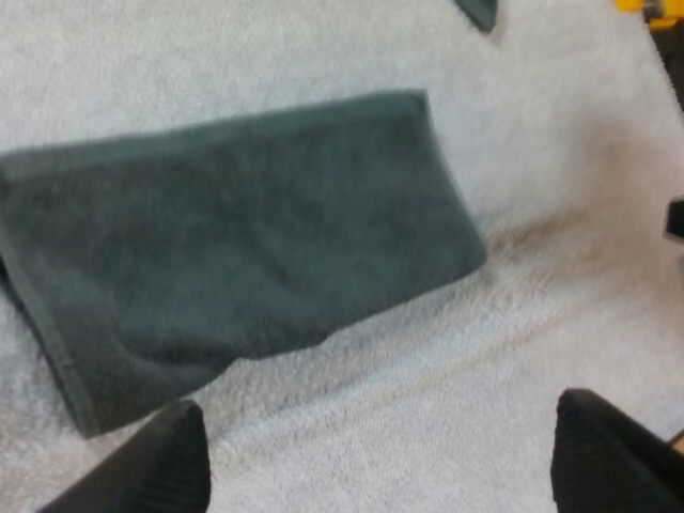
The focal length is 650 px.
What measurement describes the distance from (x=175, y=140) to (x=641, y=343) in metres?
0.395

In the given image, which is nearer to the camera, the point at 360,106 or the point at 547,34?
the point at 360,106

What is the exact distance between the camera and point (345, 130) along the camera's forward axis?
0.430 metres

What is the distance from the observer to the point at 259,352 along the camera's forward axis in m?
0.379

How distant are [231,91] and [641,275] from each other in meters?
0.368

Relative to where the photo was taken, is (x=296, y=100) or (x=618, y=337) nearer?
(x=296, y=100)

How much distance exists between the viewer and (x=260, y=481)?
366 mm

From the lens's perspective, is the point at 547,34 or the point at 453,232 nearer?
the point at 453,232

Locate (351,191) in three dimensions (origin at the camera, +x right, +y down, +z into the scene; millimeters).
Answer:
(-3, -50, 425)

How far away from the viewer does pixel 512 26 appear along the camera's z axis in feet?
1.730

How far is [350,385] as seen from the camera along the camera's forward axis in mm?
402

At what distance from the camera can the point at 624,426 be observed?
86 millimetres

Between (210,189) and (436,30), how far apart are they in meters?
0.222

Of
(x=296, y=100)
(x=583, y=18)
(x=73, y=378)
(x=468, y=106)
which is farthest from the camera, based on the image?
(x=583, y=18)

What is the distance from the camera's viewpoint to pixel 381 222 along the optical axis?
431 mm

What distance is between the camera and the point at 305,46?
0.429 metres

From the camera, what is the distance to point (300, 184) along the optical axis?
0.408 m

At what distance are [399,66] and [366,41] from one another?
0.030m

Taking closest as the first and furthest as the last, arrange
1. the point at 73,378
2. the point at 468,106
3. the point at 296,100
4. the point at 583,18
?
the point at 73,378 → the point at 296,100 → the point at 468,106 → the point at 583,18

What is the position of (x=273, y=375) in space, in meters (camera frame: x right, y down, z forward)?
(-0.048, 0.063, 0.380)

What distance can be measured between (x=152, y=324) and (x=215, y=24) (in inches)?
7.41

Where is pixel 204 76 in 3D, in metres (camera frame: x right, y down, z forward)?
(-0.091, -0.115, 0.393)

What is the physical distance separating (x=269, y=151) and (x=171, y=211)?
7.3cm
